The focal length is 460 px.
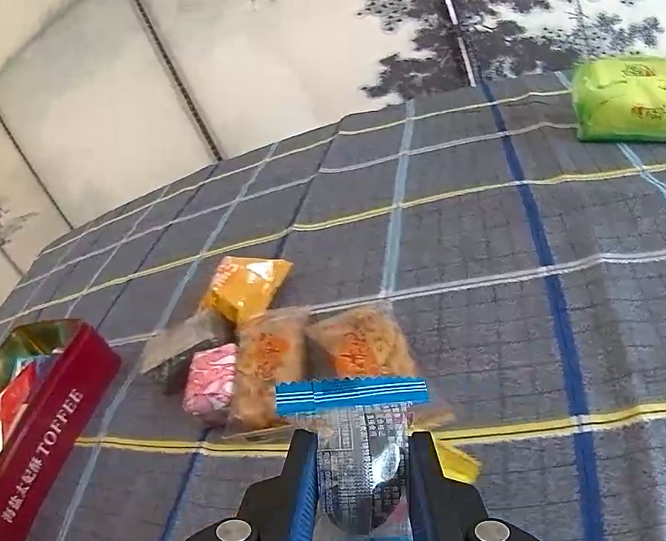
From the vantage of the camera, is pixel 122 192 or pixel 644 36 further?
pixel 122 192

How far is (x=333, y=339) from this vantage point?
24.9cm

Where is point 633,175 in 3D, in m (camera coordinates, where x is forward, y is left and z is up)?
(0.298, -0.232, 0.082)

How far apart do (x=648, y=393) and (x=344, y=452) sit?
0.508 ft

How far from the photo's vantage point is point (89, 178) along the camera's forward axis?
957 mm

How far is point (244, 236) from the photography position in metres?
0.453

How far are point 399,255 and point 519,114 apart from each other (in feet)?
0.844

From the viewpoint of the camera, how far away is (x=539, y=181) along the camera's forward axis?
33.7 centimetres

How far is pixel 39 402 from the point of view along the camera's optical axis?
284mm

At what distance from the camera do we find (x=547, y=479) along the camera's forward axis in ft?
0.530

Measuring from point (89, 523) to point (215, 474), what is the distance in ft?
0.345

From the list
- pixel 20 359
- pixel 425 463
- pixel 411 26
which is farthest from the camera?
pixel 411 26

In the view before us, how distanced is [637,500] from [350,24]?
0.742 meters

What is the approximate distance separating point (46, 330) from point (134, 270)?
140mm

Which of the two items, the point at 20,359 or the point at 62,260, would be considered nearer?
the point at 20,359

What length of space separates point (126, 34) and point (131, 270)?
0.529m

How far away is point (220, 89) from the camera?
2.599ft

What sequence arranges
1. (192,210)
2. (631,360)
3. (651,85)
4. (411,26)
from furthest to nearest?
(411,26)
(192,210)
(651,85)
(631,360)

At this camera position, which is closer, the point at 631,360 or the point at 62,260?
the point at 631,360

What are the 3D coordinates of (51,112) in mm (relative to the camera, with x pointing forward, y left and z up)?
(855, 635, 375)

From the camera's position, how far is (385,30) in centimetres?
67.4

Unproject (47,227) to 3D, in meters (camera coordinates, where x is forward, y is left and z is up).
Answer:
(1.105, 0.798, 0.143)

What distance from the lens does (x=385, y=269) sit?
1.047 feet
